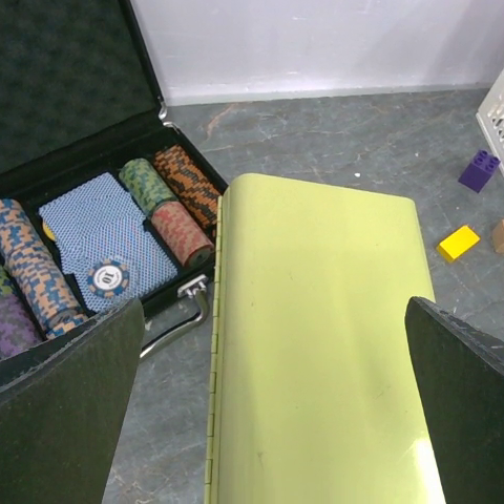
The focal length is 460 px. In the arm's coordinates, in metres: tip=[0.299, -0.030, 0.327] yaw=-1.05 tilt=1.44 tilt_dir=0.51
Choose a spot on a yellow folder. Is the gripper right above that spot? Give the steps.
Yellow folder: at (320, 441)
Going straight down, the gripper lands at: (258, 401)
Error right in the image ≈ 0.035 m
Error up in the image ≈ -0.020 m
Image right, in the arm's axes = (cos(yaw), sin(yaw)) = (cos(-1.05), sin(-1.05)) = (0.498, -0.867)
Image up, in the arm's axes = (-sin(yaw), cos(yaw)) = (0.867, 0.498)
Move = error right × image right + error up × image up = 0.035 × (0.498, -0.867) + (-0.020) × (0.867, 0.498) = (0.000, -0.040) m
Goal = tip + move = (0.299, -0.030) + (0.000, -0.040) = (0.299, -0.070) m
Distance to move = √(0.000² + (-0.040)²) = 0.040 m
Lined up (within 0.02 m)? 0.040 ≥ 0.02, so no
